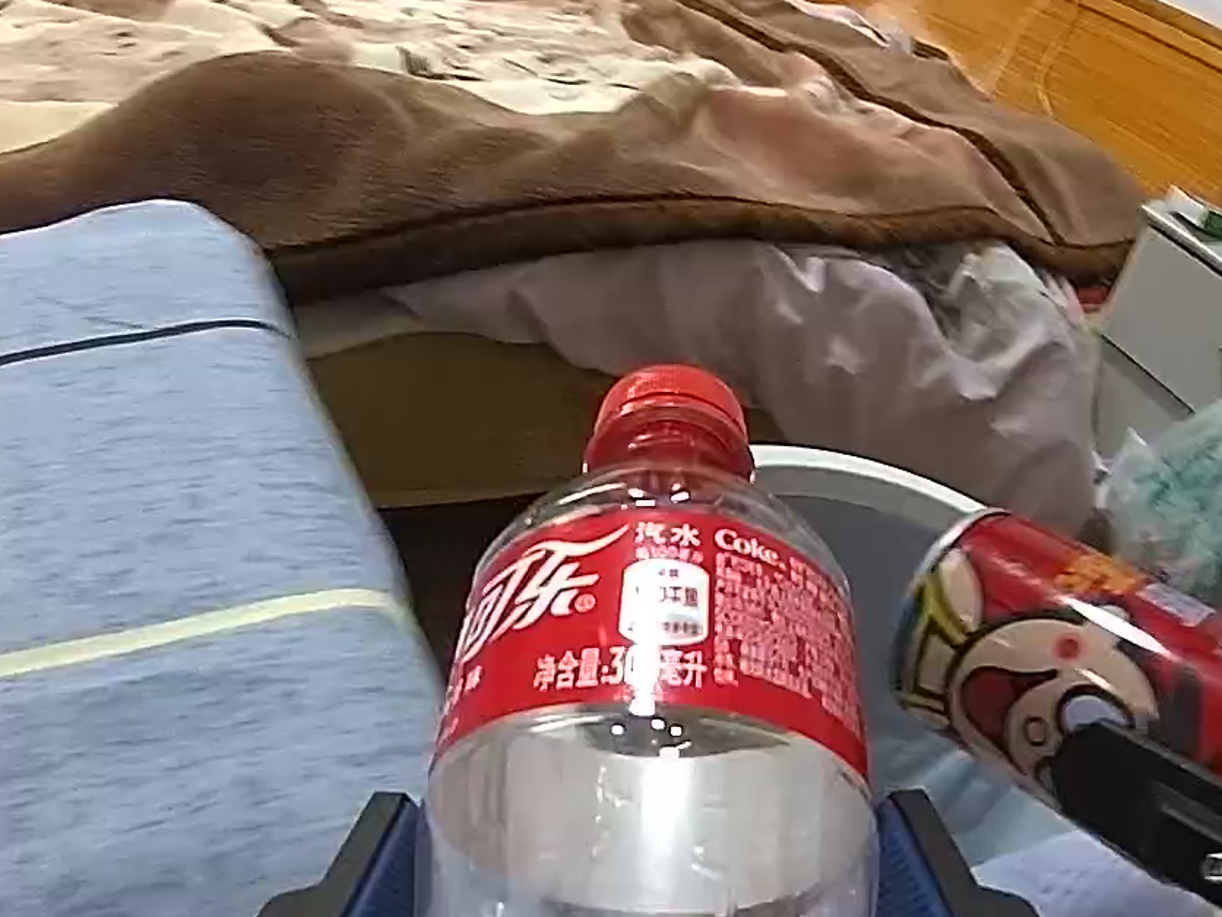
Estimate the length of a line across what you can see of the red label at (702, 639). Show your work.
Actual span: about 5.1 cm
Edges: (461, 626), (856, 648)
Span in the image = sqrt((856 - 461)^2 + (648 - 626)^2) = 396 px
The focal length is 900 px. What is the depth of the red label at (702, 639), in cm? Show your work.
Distance = focal length * actual span / span in the image = 900 * 5.1 / 396 = 11.6 cm
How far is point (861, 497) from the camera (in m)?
0.34
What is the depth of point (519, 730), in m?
0.10
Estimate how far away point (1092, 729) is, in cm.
14.0
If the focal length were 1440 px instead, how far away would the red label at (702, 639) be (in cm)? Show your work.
Distance = focal length * actual span / span in the image = 1440 * 5.1 / 396 = 18.5 cm
